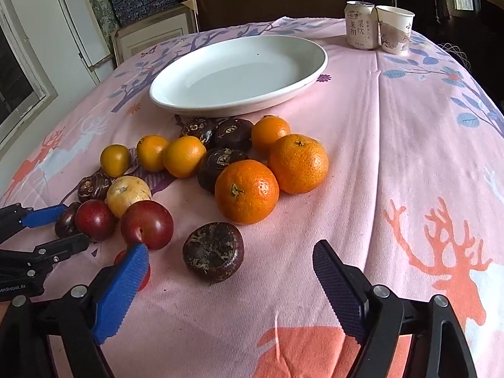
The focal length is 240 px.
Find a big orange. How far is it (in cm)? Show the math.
Position in the image: (245, 187)
Edge pixels: (237, 162), (257, 222)
Apparent span = √((257 - 237)² + (222 - 162)²) = 63 px
True span ≈ 4.2 cm
Distance from the camera = focal length · true span / apparent span = 240 · 4.2 / 63 = 16.0 cm
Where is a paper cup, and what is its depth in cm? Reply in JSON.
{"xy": [394, 21], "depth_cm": 25.2}
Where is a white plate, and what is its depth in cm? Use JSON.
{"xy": [243, 75], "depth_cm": 32.7}
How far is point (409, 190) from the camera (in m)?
0.148
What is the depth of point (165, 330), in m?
0.127
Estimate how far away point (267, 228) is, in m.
0.168
